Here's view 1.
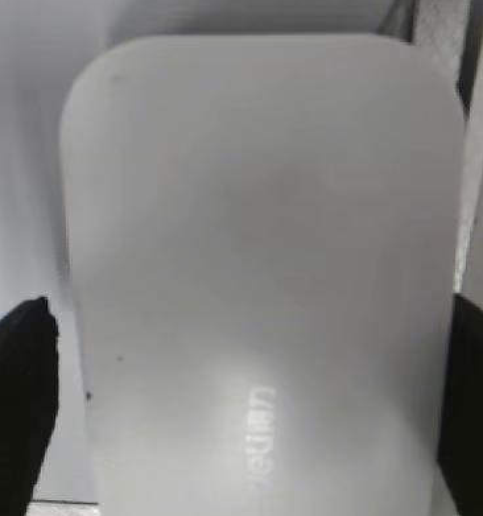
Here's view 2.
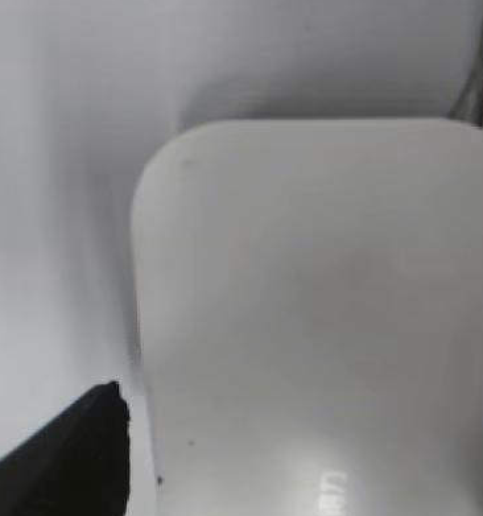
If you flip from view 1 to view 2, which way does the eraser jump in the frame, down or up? down
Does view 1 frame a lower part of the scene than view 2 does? yes
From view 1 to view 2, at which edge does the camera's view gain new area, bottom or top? top
